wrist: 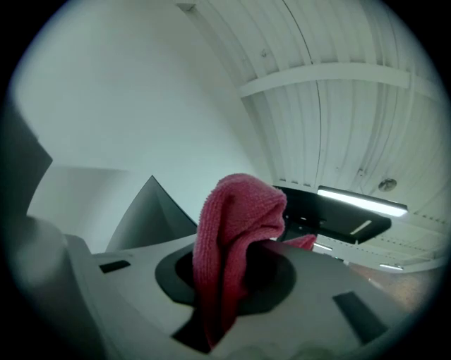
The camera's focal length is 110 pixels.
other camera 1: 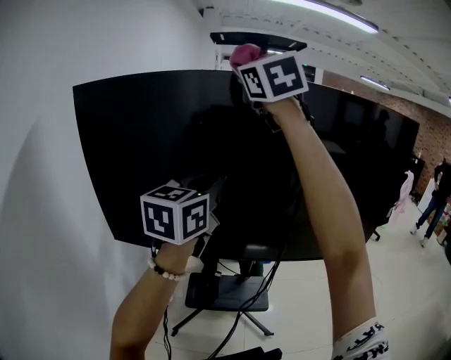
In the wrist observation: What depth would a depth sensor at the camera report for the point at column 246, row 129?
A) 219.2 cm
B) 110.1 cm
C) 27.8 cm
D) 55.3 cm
B
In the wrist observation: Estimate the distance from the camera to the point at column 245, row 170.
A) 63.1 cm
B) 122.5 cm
B
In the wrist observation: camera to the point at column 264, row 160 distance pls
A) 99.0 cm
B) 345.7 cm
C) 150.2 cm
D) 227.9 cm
C
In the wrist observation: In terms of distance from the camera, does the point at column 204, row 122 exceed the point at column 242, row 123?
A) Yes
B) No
B
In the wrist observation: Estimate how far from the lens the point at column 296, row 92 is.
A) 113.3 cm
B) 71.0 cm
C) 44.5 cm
B
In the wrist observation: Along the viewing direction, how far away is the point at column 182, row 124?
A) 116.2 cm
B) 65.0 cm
B
